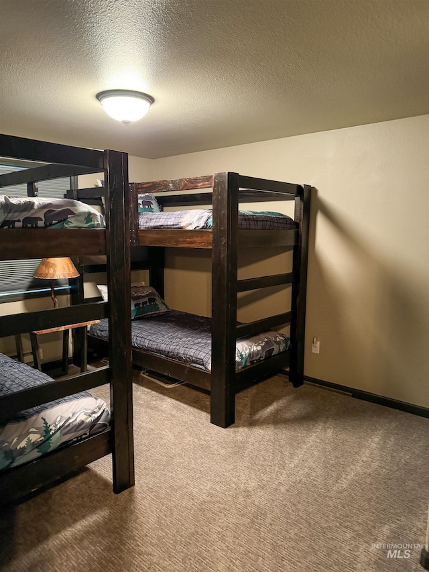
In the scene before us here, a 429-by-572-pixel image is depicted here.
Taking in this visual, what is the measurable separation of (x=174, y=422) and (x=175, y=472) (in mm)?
564

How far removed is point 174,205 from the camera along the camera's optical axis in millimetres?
4324

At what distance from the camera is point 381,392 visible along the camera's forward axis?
3053mm

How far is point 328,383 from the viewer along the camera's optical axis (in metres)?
3.32

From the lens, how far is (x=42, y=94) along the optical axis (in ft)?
7.52

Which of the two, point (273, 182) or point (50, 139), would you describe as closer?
point (273, 182)

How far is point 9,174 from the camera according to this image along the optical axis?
2373 mm

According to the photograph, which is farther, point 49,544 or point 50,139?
point 50,139

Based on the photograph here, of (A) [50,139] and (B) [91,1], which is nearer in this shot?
(B) [91,1]

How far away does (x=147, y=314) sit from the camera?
3941mm

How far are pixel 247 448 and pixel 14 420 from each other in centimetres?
135

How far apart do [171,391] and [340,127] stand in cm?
247

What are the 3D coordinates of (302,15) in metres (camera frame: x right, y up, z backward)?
(0.31, 0.96, -1.41)

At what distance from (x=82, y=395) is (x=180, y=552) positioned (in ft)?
2.79

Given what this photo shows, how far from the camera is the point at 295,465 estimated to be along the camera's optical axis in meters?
2.26

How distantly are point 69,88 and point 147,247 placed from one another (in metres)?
2.36

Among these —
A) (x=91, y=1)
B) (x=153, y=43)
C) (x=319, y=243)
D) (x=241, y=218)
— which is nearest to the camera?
(x=91, y=1)

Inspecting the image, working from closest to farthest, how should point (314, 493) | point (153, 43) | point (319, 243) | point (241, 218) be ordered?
point (153, 43) → point (314, 493) → point (241, 218) → point (319, 243)

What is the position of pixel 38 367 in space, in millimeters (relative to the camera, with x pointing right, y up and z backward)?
(-1482, -683, -3340)

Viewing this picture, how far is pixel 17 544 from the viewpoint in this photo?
1.67 m

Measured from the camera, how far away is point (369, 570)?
1573 mm

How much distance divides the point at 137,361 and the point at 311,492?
1.75 metres

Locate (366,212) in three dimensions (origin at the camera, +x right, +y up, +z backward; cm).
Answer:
(116, 55, -301)
